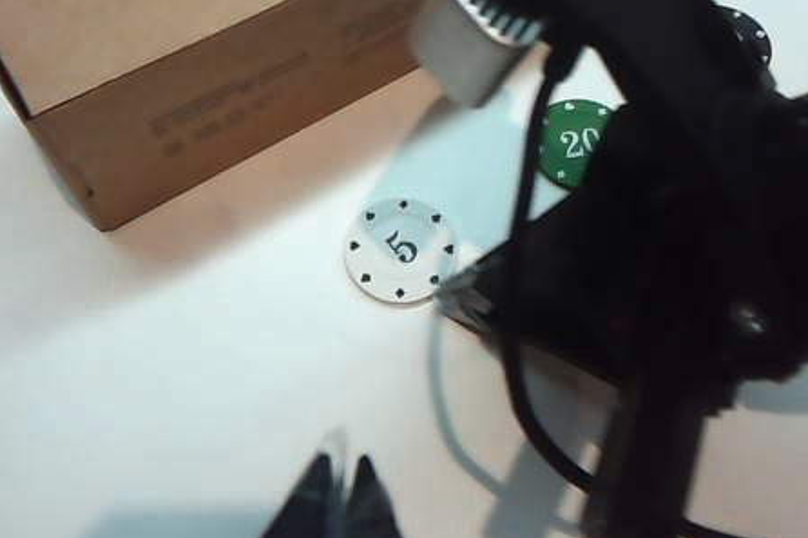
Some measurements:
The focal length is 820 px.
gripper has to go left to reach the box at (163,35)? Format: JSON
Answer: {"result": true}
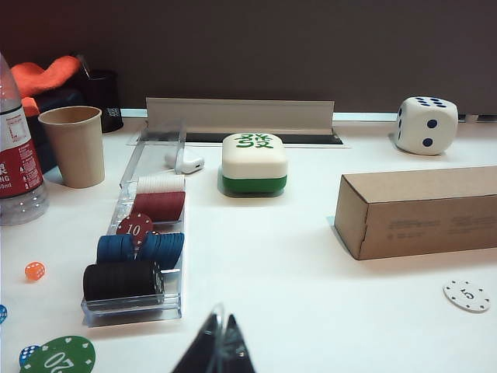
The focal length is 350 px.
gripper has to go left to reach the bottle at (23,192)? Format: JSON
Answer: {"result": true}
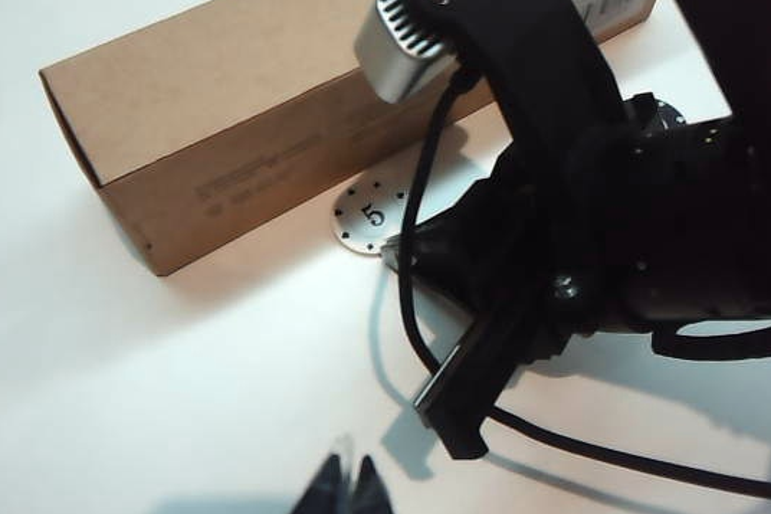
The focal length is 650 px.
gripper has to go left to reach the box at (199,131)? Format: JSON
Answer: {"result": true}
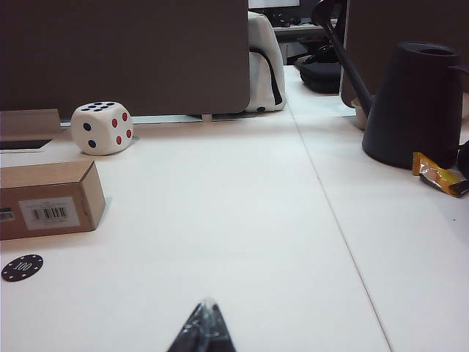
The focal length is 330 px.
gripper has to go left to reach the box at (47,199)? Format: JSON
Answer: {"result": true}
